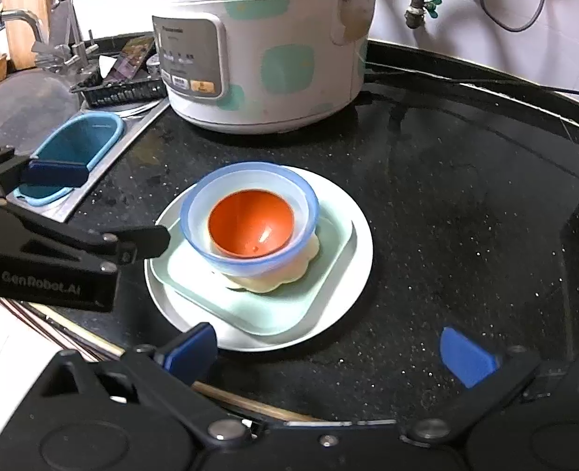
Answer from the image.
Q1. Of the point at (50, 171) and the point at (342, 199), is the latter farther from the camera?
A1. yes

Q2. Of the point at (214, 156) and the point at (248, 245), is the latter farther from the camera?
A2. no

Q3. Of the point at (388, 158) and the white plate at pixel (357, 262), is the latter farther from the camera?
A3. no

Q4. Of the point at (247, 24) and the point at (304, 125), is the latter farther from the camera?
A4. yes

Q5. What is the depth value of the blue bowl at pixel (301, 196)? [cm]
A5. The blue bowl at pixel (301, 196) sits about 26.7 cm away.

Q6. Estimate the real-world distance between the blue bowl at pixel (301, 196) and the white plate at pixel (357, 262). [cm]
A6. approx 6.7 cm

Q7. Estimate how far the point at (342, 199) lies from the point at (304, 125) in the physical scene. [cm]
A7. About 12.6 cm.

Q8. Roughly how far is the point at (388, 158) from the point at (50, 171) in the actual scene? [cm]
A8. ~33.3 cm

